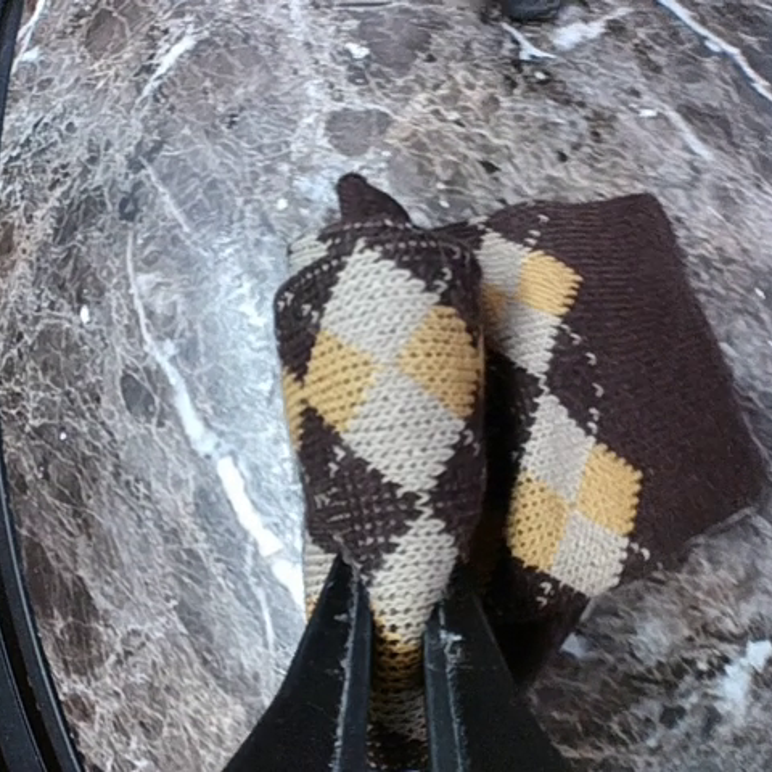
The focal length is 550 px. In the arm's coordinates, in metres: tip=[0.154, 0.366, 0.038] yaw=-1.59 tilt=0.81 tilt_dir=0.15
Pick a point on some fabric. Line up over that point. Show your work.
Fabric: at (510, 402)
Spot straight below the gripper: (396, 583)
Error right in the picture ~ 0.017 m
Error up in the picture ~ 0.028 m
Picture right, in the arm's axes = (cos(yaw), sin(yaw)) = (cos(-1.59), sin(-1.59)) = (-0.019, -1.000)
Picture up, in the arm's axes = (-sin(yaw), cos(yaw)) = (1.000, -0.019)
Move = error right * picture right + error up * picture up = 0.017 * (-0.019, -1.000) + 0.028 * (1.000, -0.019) = (0.028, -0.018) m
Goal = tip + move = (0.154, 0.366) + (0.028, -0.018) = (0.182, 0.348) m
Length of the move = sqrt(0.028**2 + (-0.018)**2) = 0.033 m
Lined up before moving (within 0.02 m)? 0.033 >= 0.02, so no
